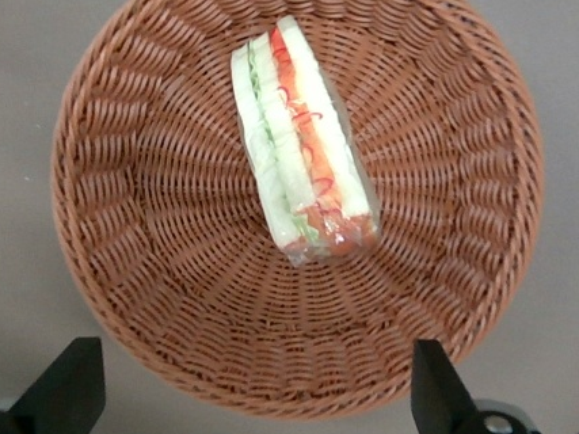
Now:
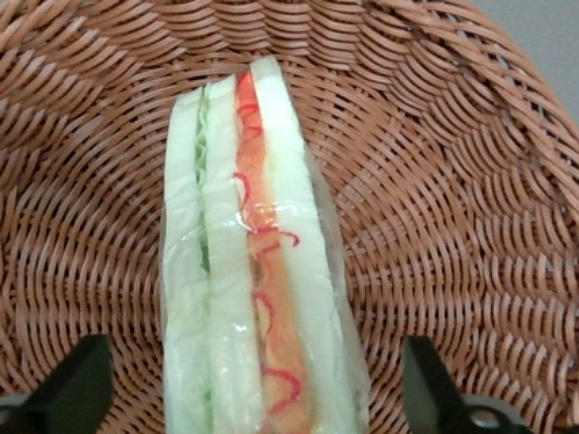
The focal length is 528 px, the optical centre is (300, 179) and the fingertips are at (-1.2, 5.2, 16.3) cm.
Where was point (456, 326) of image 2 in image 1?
[441, 182]
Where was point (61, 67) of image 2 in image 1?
[157, 44]
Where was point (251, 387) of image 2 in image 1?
[305, 181]
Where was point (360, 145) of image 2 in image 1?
[357, 67]
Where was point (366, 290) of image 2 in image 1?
[375, 163]
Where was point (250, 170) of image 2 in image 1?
[287, 83]
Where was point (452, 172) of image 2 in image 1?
[423, 76]
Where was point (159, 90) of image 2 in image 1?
[218, 51]
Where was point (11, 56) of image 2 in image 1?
[129, 41]
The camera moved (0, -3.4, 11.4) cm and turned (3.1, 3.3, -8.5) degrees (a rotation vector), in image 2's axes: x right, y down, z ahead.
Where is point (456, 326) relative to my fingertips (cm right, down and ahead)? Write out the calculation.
Match in image 1: (441, 182)
Lens distortion: small
Corrected for the turn = (441, 182) rotated by (-3.1, -3.3, 8.5) degrees = (405, 229)
Shift in y = 229 − 326 = -97 px
Pixels from centre = 229 − 179 = 50 px
Depth = (focal length × move down − pixels from centre × move ahead) ÷ shift = (528 × (-3.4) − 50 × 11.4) ÷ (-97) = (-1795.2 − 570) ÷ (-97) = -2365.2 ÷ (-97) = 24.4 cm
Right of the camera = (x − centre x) × depth ÷ focal length = (456 − 300) × 24.4 ÷ 528 = 7.2 cm
Down from the camera = (y − centre y) × depth ÷ focal length = (326 − 179) × 24.4 ÷ 528 = 6.8 cm
From the fingertips = (right, down, depth) − fingertips = (7.2, 6.8, 24.4) − (-1.2, 5.2, 16.3) = (8.4, 1.6, 8.1) cm
Would closing now pinch that exact spot? no
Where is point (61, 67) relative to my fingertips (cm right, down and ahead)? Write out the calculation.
Match in image 1: (157, 44)
Lens distortion: small
Corrected for the turn = (157, 44) rotated by (-3.1, -3.3, 8.5) degrees = (146, 50)
Shift in x = 146 − 61 = 85 px
Pixels from centre = 146 − 300 = -154 px
Depth = (focal length × move right − pixels from centre × move ahead) ÷ shift = (528 × 0 − (-154) × 11.4) ÷ 85 = (0 − (-1755.6)) ÷ 85 = 1755.6 ÷ 85 = 20.7 cm
Right of the camera = (x − centre x) × depth ÷ focal length = (61 − 300) × 20.7 ÷ 528 = -9.4 cm
Down from the camera = (y − centre y) × depth ÷ focal length = (67 − 179) × 20.7 ÷ 528 = -4.4 cm
From the fingertips = (right, down, depth) − fingertips = (-9.4, -4.4, 20.7) − (-1.2, 5.2, 16.3) = (-8.2, -9.6, 4.4) cm
Would closing now pinch that exact spot? no
